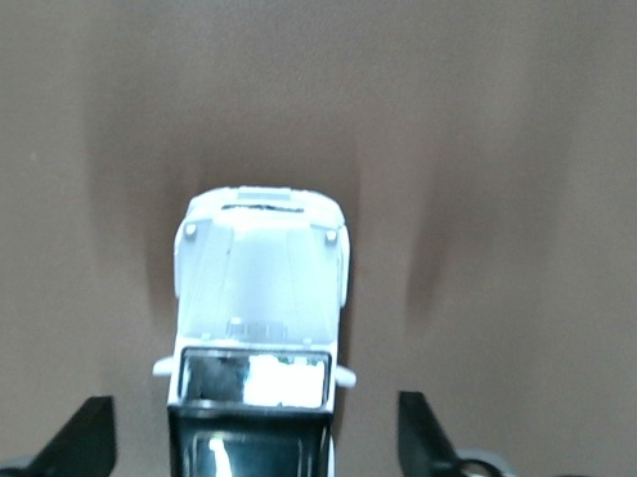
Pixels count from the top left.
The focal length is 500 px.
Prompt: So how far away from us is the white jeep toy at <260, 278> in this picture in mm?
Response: Roughly 138 millimetres

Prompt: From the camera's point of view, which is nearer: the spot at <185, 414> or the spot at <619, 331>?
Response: The spot at <185, 414>

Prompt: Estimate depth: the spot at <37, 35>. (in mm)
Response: Roughly 147 millimetres

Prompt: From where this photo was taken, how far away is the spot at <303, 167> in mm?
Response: Roughly 162 millimetres

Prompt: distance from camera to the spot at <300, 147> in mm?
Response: Roughly 160 millimetres

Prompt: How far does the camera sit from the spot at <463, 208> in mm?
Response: Roughly 168 millimetres

